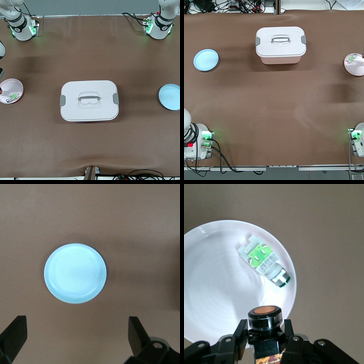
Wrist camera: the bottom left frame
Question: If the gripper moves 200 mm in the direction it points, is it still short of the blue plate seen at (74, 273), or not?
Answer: Yes

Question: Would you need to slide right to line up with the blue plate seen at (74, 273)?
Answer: No

